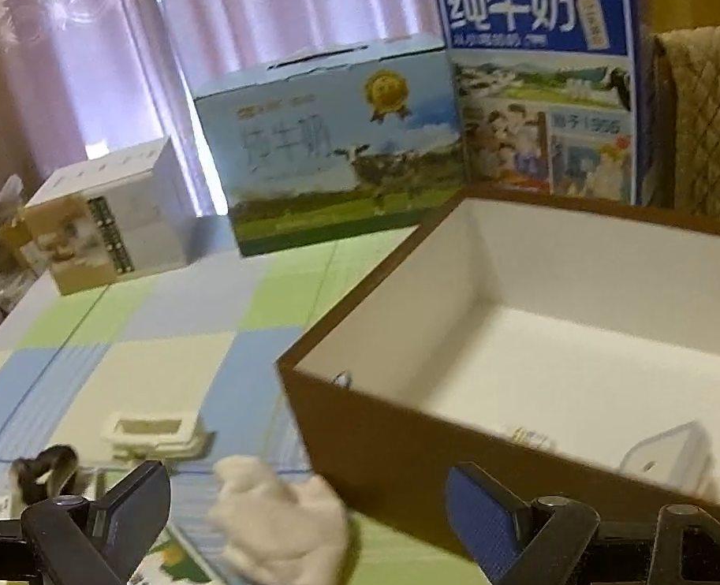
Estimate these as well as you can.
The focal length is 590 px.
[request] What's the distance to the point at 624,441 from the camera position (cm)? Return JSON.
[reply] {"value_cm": 36.9}
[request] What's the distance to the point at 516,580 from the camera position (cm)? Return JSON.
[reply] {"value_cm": 6.9}
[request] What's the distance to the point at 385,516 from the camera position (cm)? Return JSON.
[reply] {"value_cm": 34.5}
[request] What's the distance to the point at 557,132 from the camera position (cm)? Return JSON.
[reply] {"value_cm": 59.8}
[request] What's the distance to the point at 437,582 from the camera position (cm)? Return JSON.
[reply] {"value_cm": 31.2}
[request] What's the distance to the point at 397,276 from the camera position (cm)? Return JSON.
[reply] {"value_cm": 40.6}
